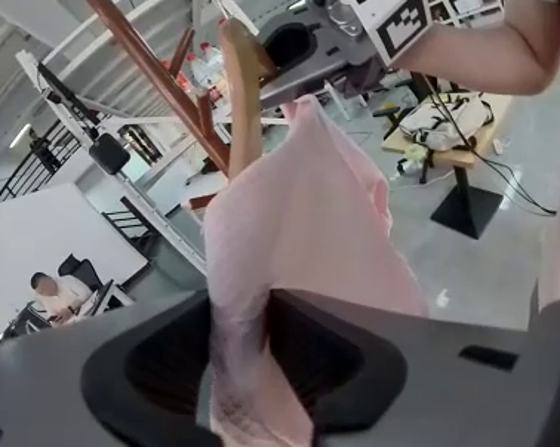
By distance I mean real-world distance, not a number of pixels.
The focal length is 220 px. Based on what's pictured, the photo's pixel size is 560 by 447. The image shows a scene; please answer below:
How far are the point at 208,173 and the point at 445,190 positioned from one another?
192.2cm

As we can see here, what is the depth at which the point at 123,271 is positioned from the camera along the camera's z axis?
3.49 meters

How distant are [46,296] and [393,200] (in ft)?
11.48

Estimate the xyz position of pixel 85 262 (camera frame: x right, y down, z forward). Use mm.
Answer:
(-2239, 554, 2043)

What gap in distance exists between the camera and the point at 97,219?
307.7 centimetres

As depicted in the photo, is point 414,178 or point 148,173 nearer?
point 148,173

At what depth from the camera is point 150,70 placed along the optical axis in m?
0.24

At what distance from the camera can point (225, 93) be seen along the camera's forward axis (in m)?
0.61

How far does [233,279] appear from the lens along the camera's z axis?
0.305ft

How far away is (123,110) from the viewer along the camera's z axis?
1018 mm

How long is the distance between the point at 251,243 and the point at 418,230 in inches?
76.83

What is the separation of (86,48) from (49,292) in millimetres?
2291

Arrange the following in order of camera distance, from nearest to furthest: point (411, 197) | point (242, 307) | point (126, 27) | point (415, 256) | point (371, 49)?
point (242, 307), point (371, 49), point (126, 27), point (415, 256), point (411, 197)

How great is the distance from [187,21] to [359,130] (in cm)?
329.3

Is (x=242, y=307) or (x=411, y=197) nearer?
(x=242, y=307)

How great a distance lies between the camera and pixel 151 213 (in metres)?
0.59

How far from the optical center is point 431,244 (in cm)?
153.8

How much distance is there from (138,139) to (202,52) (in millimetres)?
403

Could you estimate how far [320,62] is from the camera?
0.571 ft

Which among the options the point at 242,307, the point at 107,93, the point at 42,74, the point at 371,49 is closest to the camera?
the point at 242,307

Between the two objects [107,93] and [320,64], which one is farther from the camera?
[107,93]

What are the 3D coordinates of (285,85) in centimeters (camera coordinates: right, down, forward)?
(0.9, -12.9, 18.5)

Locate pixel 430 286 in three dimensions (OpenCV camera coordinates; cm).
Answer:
(96.6, 42.1, 135.0)
